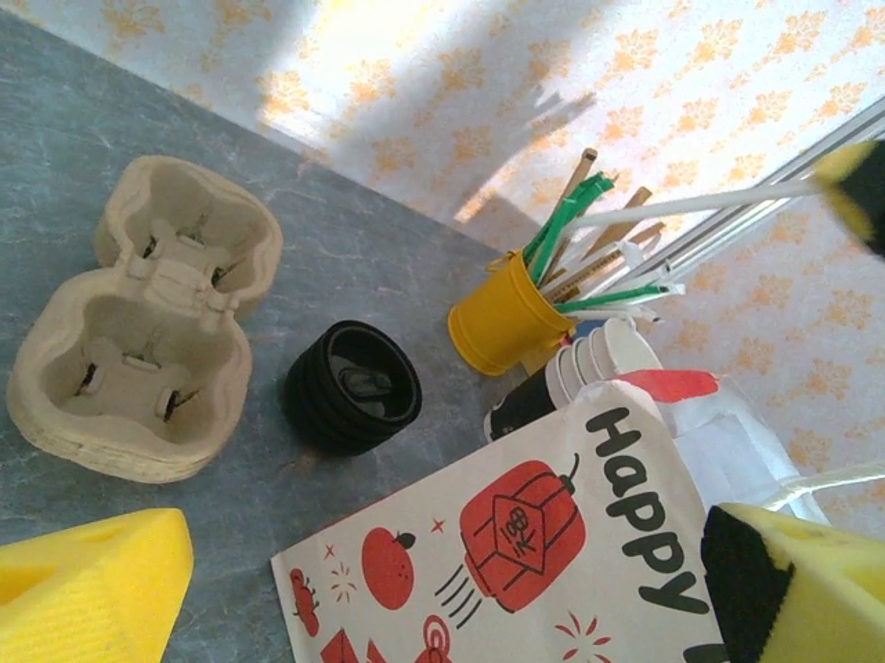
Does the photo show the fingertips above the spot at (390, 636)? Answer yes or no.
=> Yes.
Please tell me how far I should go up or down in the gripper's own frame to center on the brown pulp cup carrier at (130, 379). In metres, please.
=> Down: 0.088 m.
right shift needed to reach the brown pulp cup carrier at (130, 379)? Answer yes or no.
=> No.
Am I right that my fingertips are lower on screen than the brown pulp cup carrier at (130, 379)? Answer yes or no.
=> Yes.
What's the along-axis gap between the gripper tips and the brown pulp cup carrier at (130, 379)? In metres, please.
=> 0.197 m.
